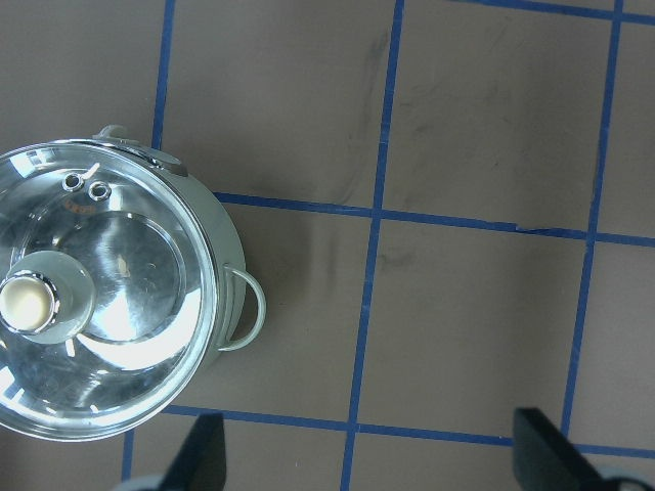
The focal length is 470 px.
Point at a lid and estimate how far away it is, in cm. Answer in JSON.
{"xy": [110, 296], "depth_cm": 42.7}
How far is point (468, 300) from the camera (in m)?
0.521
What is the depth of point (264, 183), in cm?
51.1
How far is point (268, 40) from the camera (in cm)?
50.3
